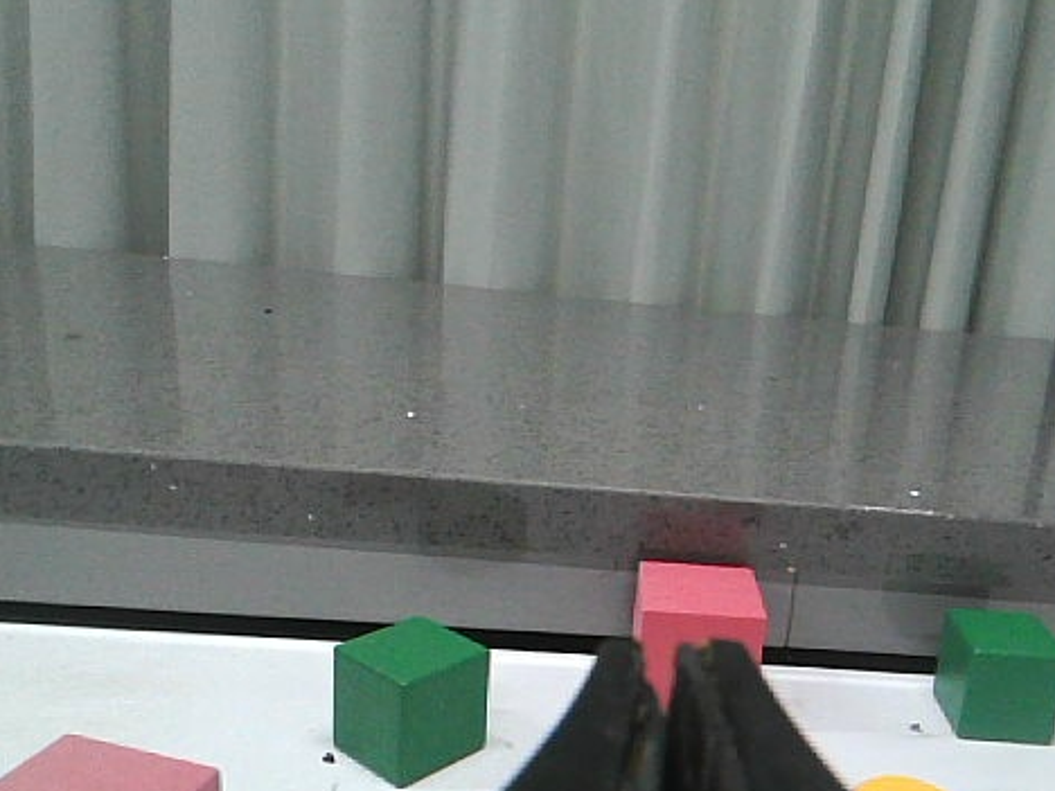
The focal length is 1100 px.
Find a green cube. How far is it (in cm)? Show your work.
Pixel: (409, 681)
Edges: (411, 618), (411, 783)
Apparent size = 783 - 618 = 165 px
Real size: about 7.2 cm
Depth = focal length * real size / apparent size = 1100 * 7.2 / 165 = 48.0 cm
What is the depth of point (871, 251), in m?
1.182
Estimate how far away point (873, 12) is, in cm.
113.2
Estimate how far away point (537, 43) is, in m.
1.112
